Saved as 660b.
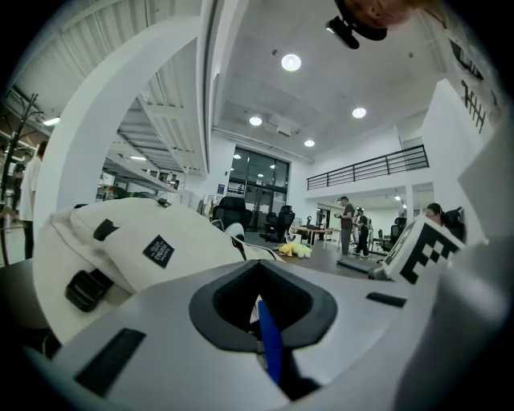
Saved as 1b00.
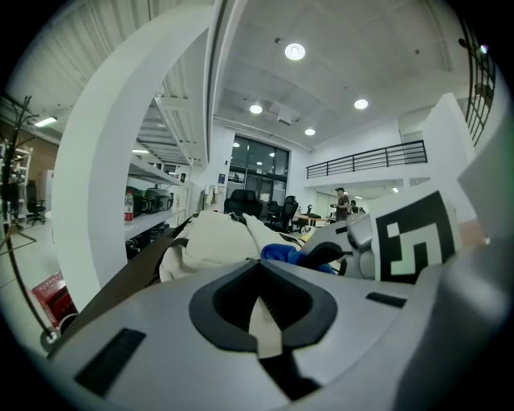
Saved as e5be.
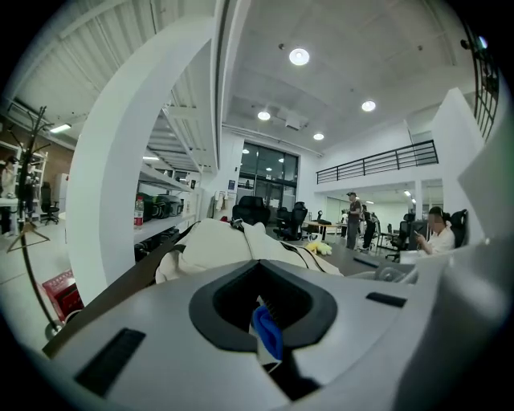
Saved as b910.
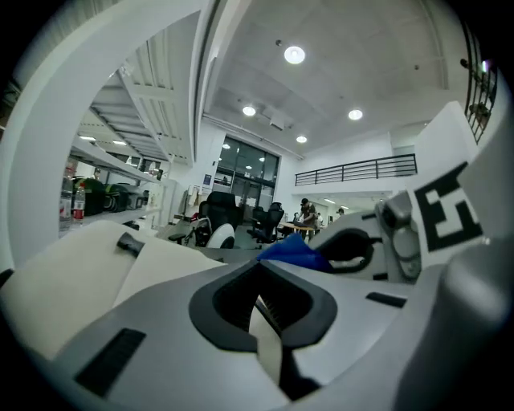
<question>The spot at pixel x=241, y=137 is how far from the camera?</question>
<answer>575 cm</answer>
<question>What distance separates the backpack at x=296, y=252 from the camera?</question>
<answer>12 cm</answer>
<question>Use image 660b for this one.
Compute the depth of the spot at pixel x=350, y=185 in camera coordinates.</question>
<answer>452 cm</answer>
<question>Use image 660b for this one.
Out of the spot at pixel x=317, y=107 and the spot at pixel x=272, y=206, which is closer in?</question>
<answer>The spot at pixel x=317, y=107</answer>
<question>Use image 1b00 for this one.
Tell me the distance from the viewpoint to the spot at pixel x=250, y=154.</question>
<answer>627 cm</answer>
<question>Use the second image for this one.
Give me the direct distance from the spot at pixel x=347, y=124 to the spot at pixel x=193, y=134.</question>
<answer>689 cm</answer>
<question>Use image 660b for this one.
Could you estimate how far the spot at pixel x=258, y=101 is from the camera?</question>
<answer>445 cm</answer>
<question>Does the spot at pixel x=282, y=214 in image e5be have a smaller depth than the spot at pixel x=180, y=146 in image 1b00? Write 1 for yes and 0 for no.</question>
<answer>0</answer>
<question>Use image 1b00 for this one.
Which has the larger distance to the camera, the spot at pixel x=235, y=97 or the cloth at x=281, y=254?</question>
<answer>The spot at pixel x=235, y=97</answer>
